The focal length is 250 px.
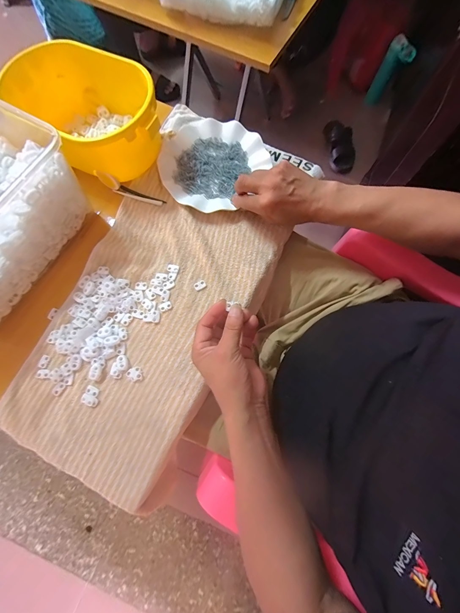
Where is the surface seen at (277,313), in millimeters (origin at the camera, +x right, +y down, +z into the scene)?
(96, 13, 507)

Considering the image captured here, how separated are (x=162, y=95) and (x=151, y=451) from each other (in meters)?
1.398

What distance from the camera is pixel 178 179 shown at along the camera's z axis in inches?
17.04

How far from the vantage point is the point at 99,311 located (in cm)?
38.4

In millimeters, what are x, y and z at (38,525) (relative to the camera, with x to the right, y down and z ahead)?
(-563, 644, 749)

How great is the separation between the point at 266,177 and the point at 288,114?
987 mm

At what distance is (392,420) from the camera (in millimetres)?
234

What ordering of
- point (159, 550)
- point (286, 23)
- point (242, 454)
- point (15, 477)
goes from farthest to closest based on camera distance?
point (15, 477) > point (159, 550) > point (286, 23) > point (242, 454)

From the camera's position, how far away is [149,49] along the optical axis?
117.1 centimetres

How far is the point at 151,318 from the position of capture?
0.381m

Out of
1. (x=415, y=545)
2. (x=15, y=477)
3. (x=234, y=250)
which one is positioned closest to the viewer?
(x=415, y=545)

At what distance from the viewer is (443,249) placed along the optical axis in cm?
35.2

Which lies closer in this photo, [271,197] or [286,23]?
[271,197]

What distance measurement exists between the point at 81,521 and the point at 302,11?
1429 millimetres

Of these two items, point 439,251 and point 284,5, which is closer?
point 439,251

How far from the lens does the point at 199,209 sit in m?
0.410

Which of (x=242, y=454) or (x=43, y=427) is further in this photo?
(x=43, y=427)

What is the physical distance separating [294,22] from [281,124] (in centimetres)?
57.8

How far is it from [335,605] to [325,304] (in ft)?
1.137

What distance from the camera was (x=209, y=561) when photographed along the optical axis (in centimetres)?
70.8

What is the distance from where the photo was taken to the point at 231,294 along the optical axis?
0.392 m

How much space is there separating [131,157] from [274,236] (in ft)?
0.834

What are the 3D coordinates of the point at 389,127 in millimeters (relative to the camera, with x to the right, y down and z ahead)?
(677, -762, 1082)
